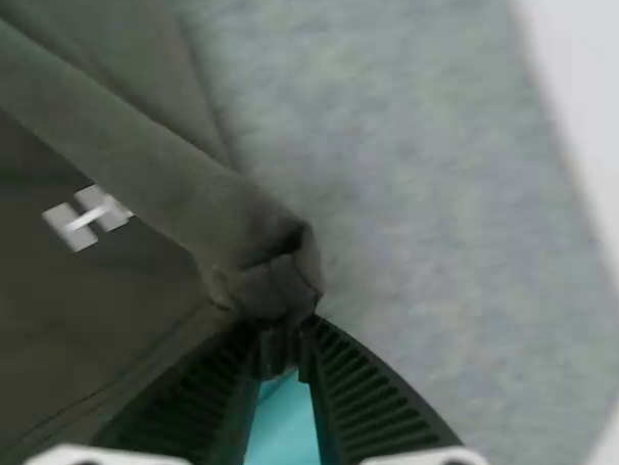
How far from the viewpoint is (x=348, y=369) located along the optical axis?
103 mm

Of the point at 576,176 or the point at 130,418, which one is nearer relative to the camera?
the point at 130,418

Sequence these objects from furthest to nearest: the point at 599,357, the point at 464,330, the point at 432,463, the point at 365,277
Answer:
the point at 599,357 > the point at 464,330 > the point at 365,277 > the point at 432,463

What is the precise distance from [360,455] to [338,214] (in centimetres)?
18.4

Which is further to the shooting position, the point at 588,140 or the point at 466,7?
the point at 588,140

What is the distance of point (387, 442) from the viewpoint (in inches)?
3.24

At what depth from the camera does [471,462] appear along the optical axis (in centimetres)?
7.4

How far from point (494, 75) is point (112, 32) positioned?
0.825 ft

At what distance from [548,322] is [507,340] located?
57 mm

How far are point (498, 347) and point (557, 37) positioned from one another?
0.238 m

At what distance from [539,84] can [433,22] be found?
12.1 centimetres

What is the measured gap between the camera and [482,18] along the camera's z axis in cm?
30.7

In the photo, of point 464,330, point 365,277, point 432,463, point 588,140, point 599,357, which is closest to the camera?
point 432,463

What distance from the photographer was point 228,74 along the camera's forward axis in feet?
0.705

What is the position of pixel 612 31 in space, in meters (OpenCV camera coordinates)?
(0.226, -0.150, 0.339)

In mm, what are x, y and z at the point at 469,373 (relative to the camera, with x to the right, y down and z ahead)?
(116, 103, 333)

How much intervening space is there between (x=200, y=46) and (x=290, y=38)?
48 mm

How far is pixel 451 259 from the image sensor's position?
1.024 ft

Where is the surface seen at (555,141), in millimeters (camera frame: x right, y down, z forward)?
(198, -73, 369)

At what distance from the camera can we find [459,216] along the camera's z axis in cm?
31.2

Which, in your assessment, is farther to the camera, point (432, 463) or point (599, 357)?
point (599, 357)

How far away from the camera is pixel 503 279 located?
346 millimetres

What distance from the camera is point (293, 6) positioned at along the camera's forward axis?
23.0cm
